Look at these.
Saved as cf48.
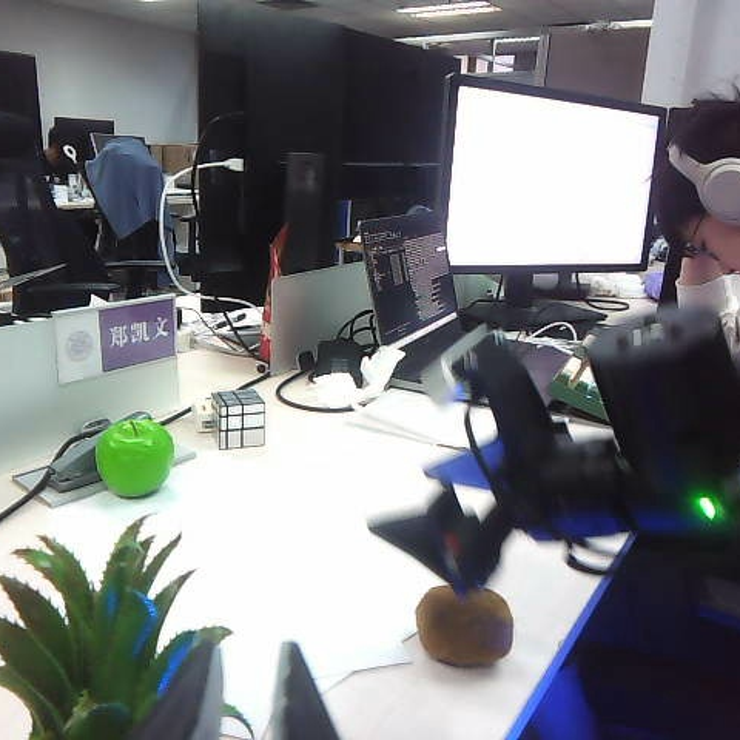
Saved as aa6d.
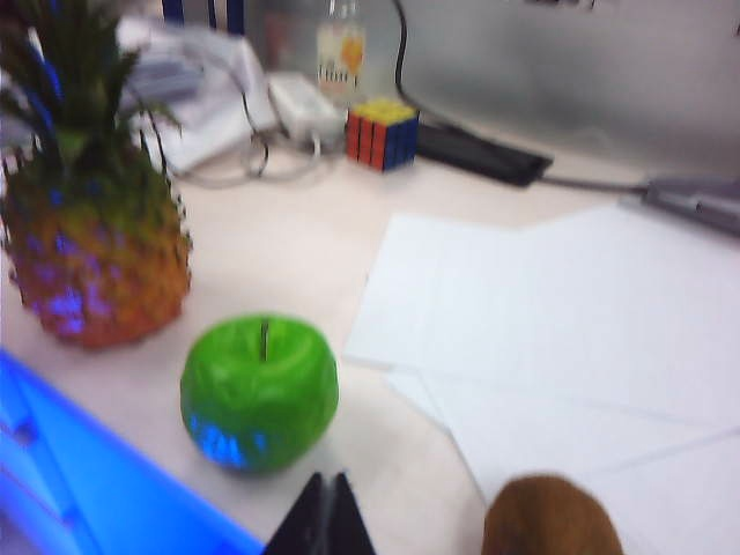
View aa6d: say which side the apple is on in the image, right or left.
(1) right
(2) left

2

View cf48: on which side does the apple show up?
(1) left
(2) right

1

